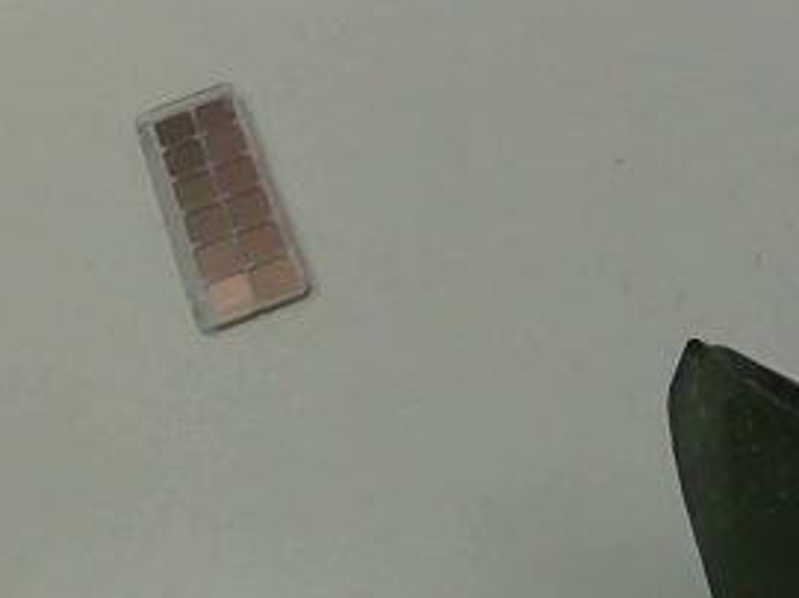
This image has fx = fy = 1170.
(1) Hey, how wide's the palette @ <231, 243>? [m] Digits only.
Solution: 0.054
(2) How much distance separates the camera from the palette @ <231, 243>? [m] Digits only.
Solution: 0.531
